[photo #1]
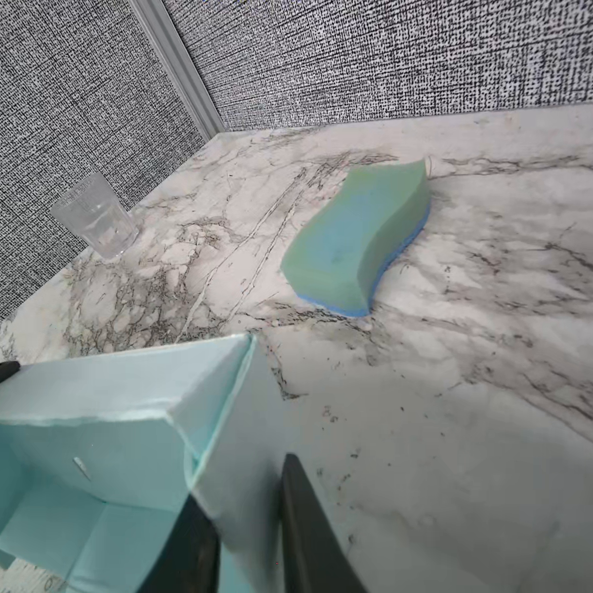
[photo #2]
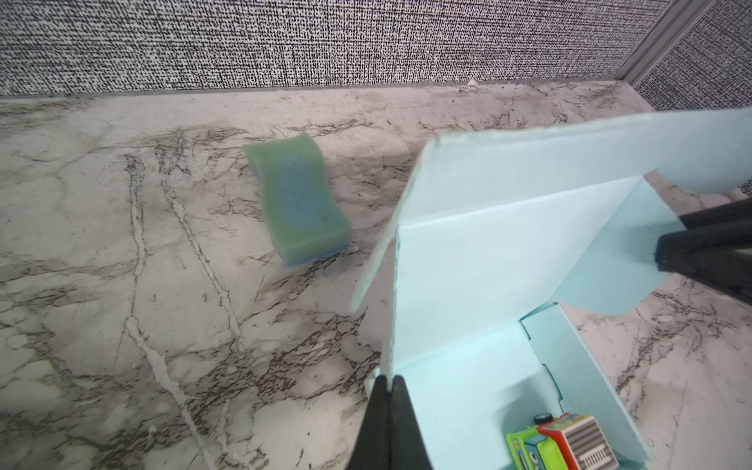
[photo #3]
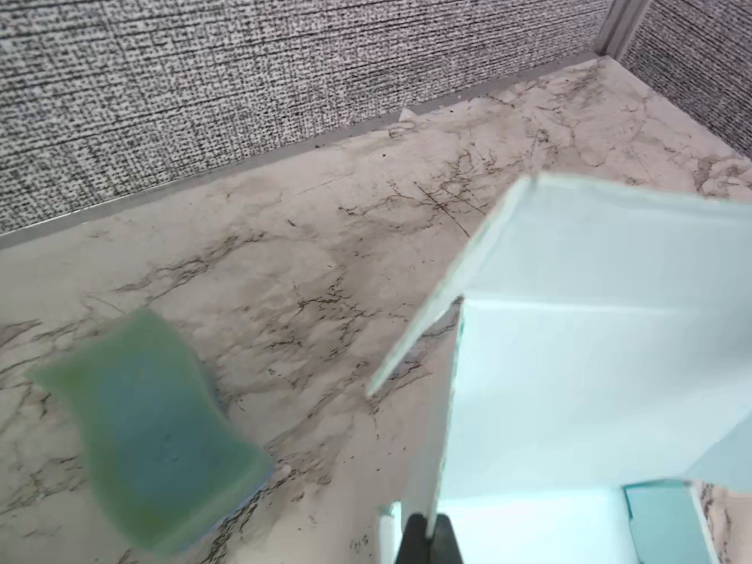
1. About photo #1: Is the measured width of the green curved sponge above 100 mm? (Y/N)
N
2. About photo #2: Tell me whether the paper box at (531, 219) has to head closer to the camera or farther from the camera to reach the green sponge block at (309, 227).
Farther
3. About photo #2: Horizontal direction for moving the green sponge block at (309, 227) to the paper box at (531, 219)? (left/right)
Right
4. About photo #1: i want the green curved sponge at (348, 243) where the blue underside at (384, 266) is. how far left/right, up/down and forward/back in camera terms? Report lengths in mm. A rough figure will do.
25 mm to the right, 13 mm down, 6 mm forward
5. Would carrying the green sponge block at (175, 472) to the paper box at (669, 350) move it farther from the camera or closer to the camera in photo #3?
Closer
